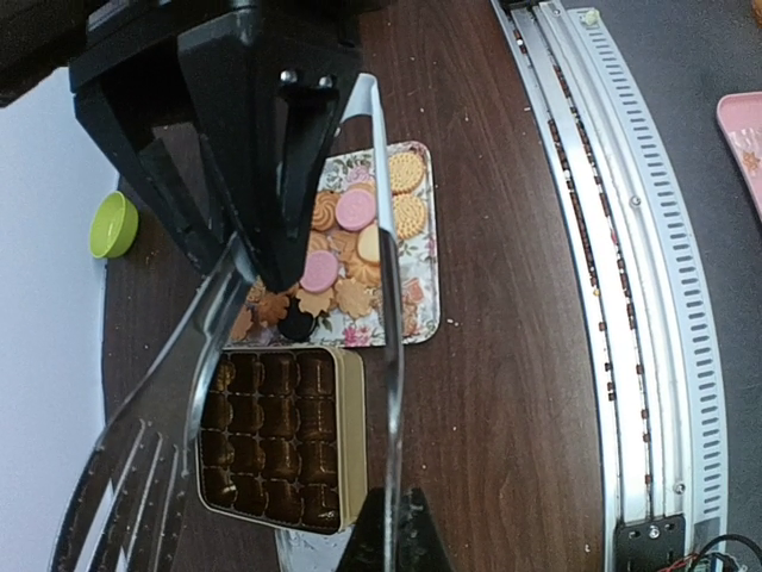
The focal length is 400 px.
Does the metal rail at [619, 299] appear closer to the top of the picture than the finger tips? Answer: yes
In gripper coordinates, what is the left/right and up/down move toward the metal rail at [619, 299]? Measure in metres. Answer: 0.206 m right, then 0.049 m down
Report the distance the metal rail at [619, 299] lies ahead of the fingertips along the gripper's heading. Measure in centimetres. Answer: 23.7 cm
